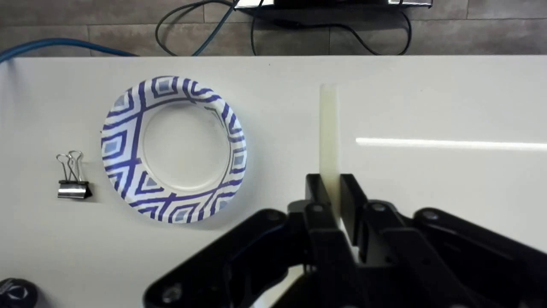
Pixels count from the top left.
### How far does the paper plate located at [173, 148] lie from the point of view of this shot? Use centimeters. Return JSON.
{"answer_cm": 34.8}

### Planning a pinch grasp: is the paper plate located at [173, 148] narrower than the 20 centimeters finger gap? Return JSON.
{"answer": true}

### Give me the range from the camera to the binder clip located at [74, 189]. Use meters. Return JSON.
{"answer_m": 0.358}

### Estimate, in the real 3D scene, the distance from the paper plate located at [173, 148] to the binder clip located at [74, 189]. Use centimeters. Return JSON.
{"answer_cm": 12.6}

